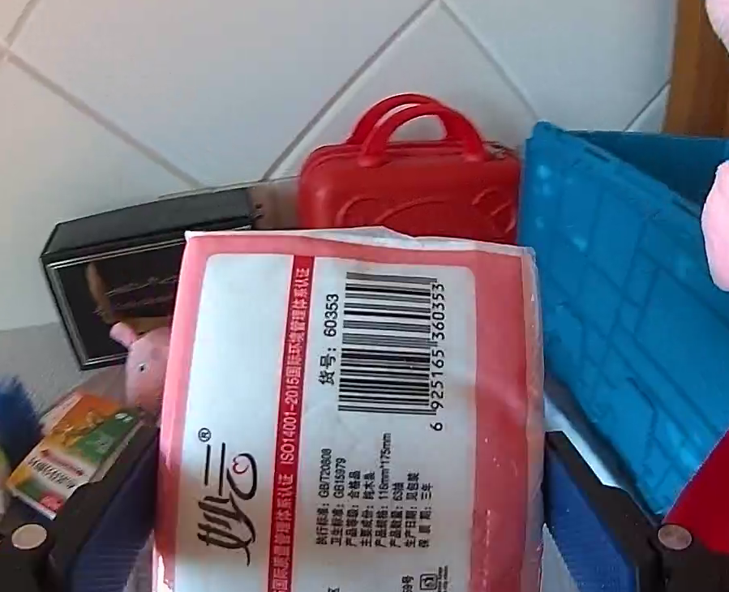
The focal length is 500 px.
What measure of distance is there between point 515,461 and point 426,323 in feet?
0.112

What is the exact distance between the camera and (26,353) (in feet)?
2.028

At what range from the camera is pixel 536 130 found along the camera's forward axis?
0.470 meters

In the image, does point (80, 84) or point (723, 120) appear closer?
point (80, 84)

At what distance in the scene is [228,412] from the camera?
0.308ft

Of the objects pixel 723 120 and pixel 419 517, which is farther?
pixel 723 120

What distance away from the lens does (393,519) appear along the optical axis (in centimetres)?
8.8

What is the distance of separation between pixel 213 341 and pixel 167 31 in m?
0.573

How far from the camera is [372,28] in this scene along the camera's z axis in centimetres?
57.7

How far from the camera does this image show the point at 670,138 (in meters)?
0.494

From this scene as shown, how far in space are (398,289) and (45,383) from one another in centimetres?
64.7

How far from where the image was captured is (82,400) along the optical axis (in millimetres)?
462

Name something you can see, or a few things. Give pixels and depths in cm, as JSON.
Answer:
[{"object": "tissue pack", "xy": [349, 480], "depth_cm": 9.0}]

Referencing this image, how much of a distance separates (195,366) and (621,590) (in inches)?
3.57

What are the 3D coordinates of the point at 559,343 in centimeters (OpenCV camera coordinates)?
(20.3, 4.9, 49.4)

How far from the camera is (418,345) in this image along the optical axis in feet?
0.329

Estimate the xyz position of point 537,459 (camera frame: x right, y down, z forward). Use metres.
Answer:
(0.036, 0.034, 0.096)

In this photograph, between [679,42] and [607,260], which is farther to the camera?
[679,42]
